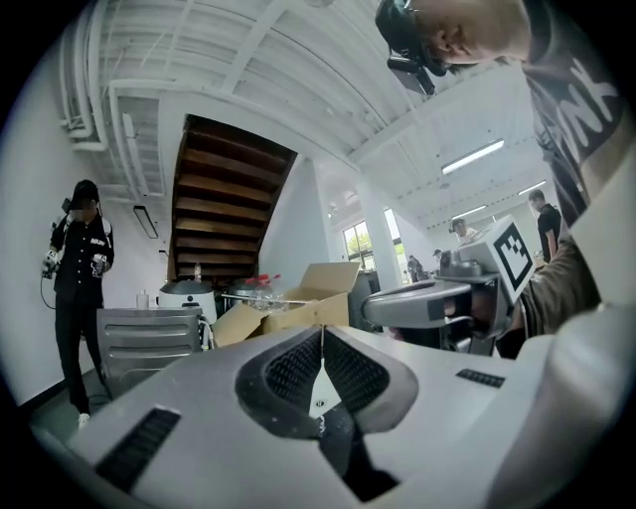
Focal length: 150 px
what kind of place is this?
It's an indoor workspace with white walls and a white ceiling with exposed beams and pipes.

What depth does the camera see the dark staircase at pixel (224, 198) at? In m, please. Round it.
1.7 m.

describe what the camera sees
A fisheye view past gripper jaws shows an open cardboard box, a brown staircase seen from below, and several people in a white room, one leaning in close at the upper right.

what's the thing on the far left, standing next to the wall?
a person in dark clothes and a cap

